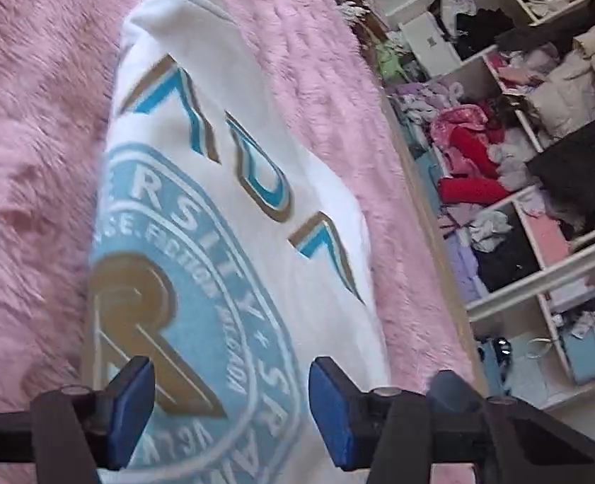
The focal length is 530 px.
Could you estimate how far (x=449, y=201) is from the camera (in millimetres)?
2190

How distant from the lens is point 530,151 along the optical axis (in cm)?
212.7

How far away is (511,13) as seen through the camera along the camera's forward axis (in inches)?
99.09

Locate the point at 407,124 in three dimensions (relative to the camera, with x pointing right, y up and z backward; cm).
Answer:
(52.3, 54.3, -240.3)

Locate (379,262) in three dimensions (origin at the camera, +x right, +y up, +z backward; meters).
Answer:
(0.071, -0.017, -0.455)

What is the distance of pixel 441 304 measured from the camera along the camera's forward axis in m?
0.525

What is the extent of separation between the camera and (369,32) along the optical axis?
157.1 centimetres

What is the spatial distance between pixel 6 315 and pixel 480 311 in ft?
6.746

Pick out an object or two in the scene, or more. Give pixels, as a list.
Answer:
- small white shirt (223, 204)

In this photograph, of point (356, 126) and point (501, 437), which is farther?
point (356, 126)

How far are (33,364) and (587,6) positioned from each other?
2.741 metres

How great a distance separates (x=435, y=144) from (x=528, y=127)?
43.9 centimetres

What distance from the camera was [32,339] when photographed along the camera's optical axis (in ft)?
0.530

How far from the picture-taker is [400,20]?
2.671m

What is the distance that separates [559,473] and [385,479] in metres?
0.027

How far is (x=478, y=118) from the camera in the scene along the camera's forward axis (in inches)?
91.49
